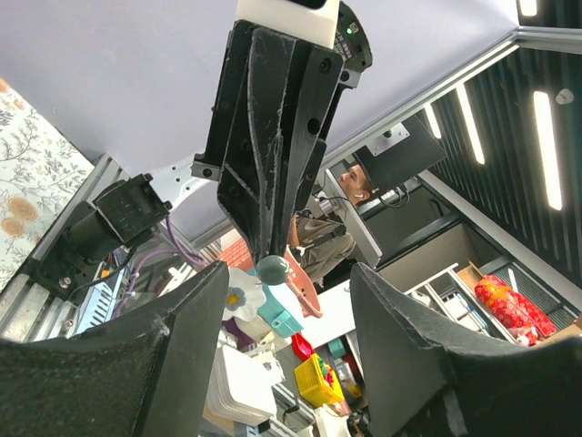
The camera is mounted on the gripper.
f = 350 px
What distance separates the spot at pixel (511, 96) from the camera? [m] roughly 3.00 m
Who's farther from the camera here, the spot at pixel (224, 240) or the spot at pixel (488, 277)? the spot at pixel (488, 277)
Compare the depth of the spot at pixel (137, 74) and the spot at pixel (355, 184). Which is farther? the spot at pixel (355, 184)
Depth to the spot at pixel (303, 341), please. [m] roughly 3.81 m
